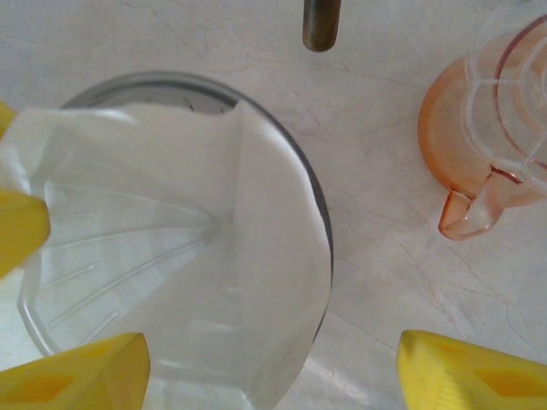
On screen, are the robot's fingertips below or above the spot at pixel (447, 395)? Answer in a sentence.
In the 2D image, the robot's fingertips are above the spot at pixel (447, 395).
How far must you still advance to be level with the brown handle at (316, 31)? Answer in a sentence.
Looking down the gripper's axis, the fingertips are behind the brown handle at (316, 31) by 17.4 cm.
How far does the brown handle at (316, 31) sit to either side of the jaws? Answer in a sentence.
The side offset from the fingertips to the brown handle at (316, 31) works out to 2.9 cm to the right.
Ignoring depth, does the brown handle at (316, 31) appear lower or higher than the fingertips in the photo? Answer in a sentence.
The brown handle at (316, 31) is higher in the photo.
